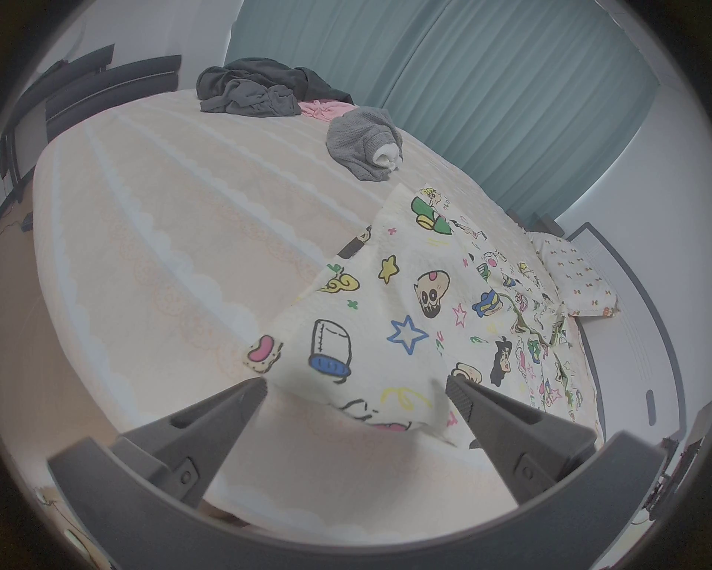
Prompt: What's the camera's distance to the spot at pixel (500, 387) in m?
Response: 0.151 m

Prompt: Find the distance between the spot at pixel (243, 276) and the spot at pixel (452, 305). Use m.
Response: 0.173 m

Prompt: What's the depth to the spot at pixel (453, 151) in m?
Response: 1.163 m

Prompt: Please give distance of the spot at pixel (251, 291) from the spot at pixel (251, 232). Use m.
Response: 0.054 m

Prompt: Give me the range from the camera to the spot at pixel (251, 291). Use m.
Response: 0.112 m

